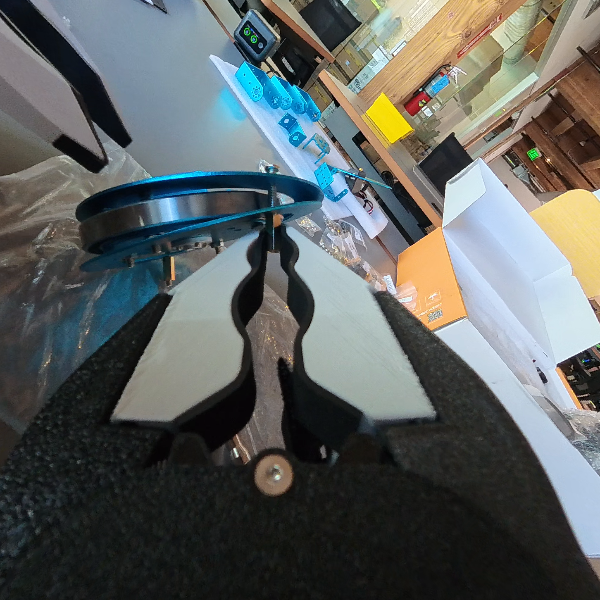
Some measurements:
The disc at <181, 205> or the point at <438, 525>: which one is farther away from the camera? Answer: disc at <181, 205>
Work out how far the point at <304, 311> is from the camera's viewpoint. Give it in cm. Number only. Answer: 10.4
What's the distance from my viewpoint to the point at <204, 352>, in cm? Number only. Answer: 7.7
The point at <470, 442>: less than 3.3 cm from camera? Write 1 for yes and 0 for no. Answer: 0
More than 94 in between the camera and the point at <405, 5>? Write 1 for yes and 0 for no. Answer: 1
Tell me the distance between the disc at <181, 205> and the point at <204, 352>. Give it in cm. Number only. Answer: 5.5
